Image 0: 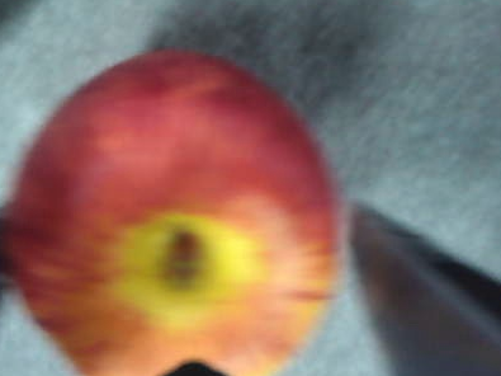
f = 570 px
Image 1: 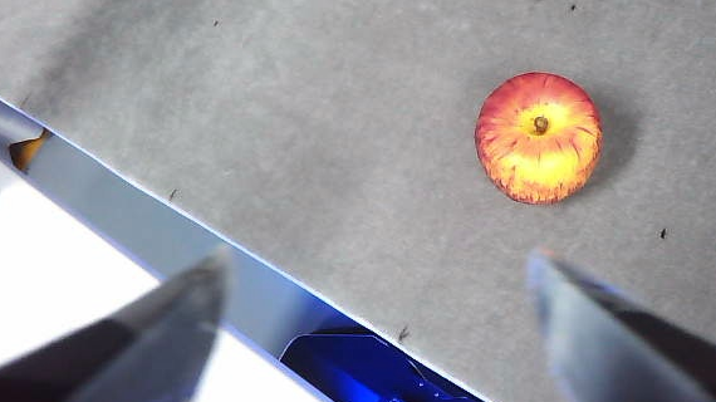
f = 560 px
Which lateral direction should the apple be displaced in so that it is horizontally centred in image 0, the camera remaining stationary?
right
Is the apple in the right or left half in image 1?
right
